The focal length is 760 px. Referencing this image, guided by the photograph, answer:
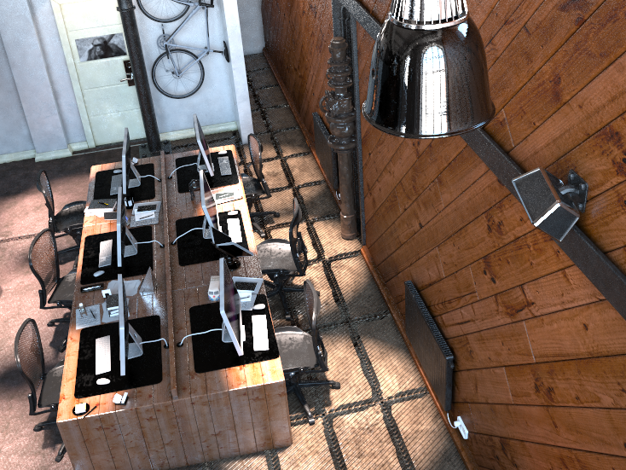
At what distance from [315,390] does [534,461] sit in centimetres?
246

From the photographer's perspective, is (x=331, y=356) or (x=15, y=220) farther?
(x=15, y=220)

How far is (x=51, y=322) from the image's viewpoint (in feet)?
25.5

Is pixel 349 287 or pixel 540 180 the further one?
pixel 349 287

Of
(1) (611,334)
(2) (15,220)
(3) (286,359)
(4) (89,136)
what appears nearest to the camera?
(1) (611,334)

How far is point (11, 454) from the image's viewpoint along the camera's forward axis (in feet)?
21.1

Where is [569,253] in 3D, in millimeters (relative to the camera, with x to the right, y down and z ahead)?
(1229, 89, 3652)

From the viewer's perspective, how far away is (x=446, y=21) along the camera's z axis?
2.31 m

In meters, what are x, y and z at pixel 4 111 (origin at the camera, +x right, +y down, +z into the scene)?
(-4.35, -1.75, 10.56)

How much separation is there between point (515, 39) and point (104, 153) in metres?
8.16

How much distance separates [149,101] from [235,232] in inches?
145

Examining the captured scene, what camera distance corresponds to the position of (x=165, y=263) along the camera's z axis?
287 inches

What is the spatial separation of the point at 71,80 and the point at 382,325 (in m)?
5.94

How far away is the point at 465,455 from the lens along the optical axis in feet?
19.8

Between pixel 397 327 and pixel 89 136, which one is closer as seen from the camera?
pixel 397 327

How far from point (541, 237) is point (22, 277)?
6365mm

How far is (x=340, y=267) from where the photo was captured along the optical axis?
27.2 feet

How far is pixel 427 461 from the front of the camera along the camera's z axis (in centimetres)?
609

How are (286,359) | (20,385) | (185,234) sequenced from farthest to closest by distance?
(185,234) → (20,385) → (286,359)

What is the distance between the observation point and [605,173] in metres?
3.28

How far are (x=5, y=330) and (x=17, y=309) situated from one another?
0.34 m

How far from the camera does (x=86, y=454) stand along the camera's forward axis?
5939 mm

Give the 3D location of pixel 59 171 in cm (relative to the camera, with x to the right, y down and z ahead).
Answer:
(-357, -89, 1057)
